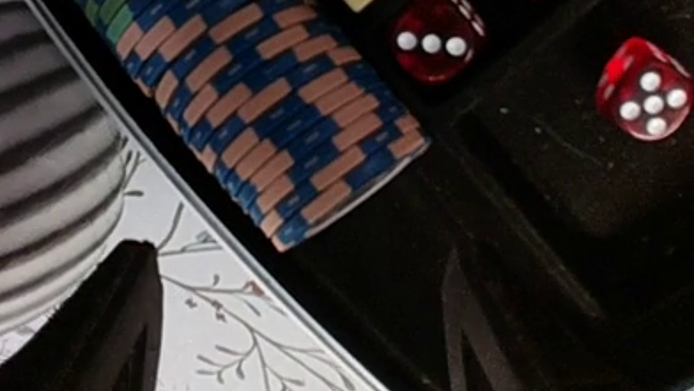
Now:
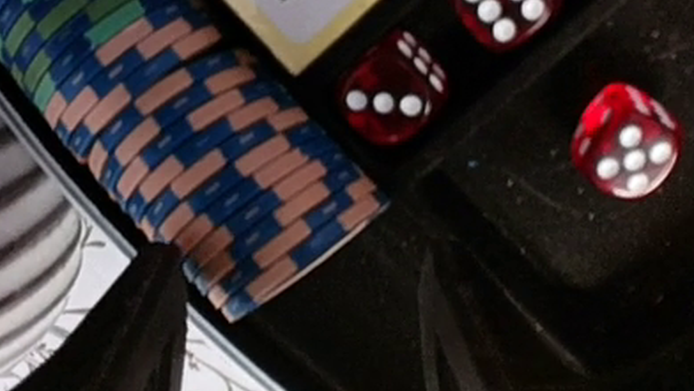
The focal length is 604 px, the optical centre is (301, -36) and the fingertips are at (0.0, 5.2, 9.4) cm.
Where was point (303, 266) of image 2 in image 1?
[358, 191]
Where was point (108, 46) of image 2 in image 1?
out of view
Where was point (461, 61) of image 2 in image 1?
[498, 11]
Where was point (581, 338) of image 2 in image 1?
[599, 288]
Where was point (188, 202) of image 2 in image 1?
[253, 127]
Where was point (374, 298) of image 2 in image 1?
[408, 242]
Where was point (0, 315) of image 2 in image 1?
[46, 251]
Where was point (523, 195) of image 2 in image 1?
[549, 142]
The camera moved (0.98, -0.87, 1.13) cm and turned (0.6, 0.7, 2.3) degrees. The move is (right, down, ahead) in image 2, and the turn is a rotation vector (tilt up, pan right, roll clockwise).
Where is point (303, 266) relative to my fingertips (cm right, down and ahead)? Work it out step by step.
In image 1: (358, 191)
Lens distortion: too large to triangulate
Depth ~ 9.2 cm
Right of the camera ~ 0.0 cm
Down from the camera ~ 5.0 cm
Offset = (right, down, depth) - fingertips = (0.0, 5.0, 9.2) - (0.0, 5.2, 9.4) = (0.0, -0.2, -0.2) cm
Would the fingertips close on that exact spot? yes
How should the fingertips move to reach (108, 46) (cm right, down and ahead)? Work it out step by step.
In image 1: out of view, so can't triangulate
Depth ~ 9.4 cm
Right of the camera = (x - centre x) * depth / focal length = (108 - 301) * 9.4 / 604 = -3.0 cm
Down from the camera = (y - centre y) * depth / focal length = (46 - (-36)) * 9.4 / 604 = 1.3 cm
Offset = (right, down, depth) - fingertips = (-3.0, 1.3, 9.4) - (0.0, 5.2, 9.4) = (-3.0, -3.9, 0.0) cm
Would the fingertips close on that exact spot? no
